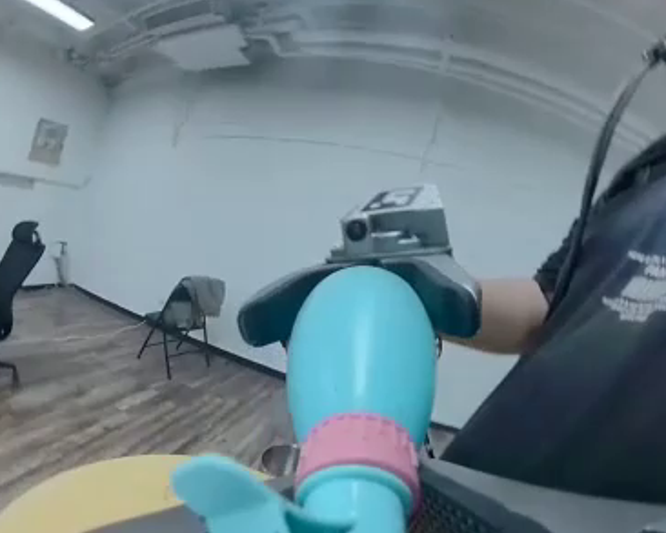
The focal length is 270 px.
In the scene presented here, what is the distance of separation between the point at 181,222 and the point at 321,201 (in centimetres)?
170.4

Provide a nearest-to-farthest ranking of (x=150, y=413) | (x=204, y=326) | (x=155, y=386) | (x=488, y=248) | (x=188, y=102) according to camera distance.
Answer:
(x=150, y=413), (x=155, y=386), (x=488, y=248), (x=204, y=326), (x=188, y=102)

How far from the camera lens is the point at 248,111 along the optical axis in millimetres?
2925

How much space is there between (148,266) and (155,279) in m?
0.207

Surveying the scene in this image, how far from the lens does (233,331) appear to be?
286.4cm

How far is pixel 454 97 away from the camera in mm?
2355

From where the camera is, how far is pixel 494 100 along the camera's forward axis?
225.0 centimetres

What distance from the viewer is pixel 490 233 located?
88.05 inches

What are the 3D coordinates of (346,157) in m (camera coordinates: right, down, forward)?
(0.116, -1.044, 2.612)

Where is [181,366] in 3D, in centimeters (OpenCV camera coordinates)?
(-148.9, 90.7, 239.7)

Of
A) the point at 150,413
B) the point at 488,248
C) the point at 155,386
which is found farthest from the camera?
the point at 488,248

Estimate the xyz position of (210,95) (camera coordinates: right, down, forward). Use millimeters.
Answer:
(-1487, -2092, 3082)

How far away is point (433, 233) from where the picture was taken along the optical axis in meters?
0.218

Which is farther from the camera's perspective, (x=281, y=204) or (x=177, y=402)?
(x=281, y=204)

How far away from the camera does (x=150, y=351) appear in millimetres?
2509

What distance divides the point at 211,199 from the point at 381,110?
1966 millimetres

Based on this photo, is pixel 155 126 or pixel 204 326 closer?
pixel 204 326

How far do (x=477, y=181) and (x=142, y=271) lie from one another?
390.5cm

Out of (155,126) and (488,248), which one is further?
(155,126)

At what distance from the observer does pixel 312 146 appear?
2711 mm

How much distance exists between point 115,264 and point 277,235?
255.5cm

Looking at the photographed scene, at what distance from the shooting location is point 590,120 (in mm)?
1695

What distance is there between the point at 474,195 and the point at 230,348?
2.895 m
